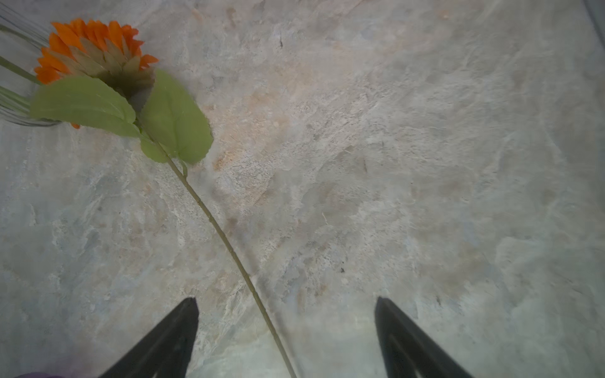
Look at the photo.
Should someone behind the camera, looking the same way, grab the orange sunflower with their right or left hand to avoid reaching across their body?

left

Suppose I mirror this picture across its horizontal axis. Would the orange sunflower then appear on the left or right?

left

